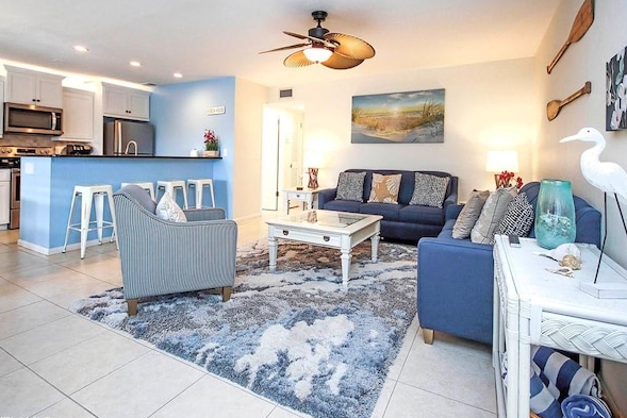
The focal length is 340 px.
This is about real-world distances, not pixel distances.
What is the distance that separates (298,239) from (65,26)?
3.41 m

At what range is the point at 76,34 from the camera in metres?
3.94

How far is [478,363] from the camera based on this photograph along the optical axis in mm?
1845

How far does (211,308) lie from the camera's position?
2417mm

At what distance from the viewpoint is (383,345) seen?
1.98 m

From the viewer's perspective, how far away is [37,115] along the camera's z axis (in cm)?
539

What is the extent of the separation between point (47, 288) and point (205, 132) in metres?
3.78

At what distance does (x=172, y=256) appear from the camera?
2.32 m

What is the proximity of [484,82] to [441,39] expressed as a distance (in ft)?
3.95

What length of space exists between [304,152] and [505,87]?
308 cm

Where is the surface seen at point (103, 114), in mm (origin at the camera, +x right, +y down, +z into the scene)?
(-3709, -1677, 6143)

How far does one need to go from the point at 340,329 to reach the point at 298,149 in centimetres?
613

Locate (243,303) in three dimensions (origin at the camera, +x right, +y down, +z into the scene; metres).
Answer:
(-0.51, 0.69, 2.50)

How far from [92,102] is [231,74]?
2664mm

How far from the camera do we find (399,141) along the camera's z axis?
5162 millimetres

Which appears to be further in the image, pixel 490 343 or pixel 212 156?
pixel 212 156

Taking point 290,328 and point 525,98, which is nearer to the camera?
point 290,328

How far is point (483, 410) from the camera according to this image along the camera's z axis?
1.49 metres

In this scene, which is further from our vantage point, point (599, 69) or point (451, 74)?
point (451, 74)

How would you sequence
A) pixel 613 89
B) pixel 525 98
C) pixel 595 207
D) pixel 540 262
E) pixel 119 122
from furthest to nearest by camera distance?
pixel 119 122 > pixel 525 98 > pixel 595 207 > pixel 613 89 > pixel 540 262

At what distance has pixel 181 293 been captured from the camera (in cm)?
265

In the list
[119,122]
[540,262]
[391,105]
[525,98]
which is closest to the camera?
[540,262]

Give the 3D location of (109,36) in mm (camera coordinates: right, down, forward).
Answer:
(-2341, -1978, 3975)
